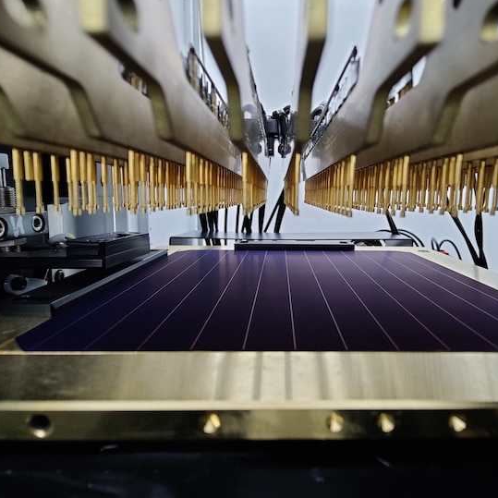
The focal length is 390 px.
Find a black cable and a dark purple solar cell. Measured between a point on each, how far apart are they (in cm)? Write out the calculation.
Black cable: pixel (478, 236), depth ≈ 24.6 cm
Dark purple solar cell: pixel (303, 306), depth ≈ 11.4 cm
Gap across the image ≈ 11.7 cm
Depth gap = 24.6 − 11.4 = 13.2 cm
Distance = √(gap across the image² + depth gap²) = √(11.7² + 13.2²) = 17.6 cm
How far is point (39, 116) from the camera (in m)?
0.055
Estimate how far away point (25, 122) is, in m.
0.053
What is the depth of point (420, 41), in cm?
4.1
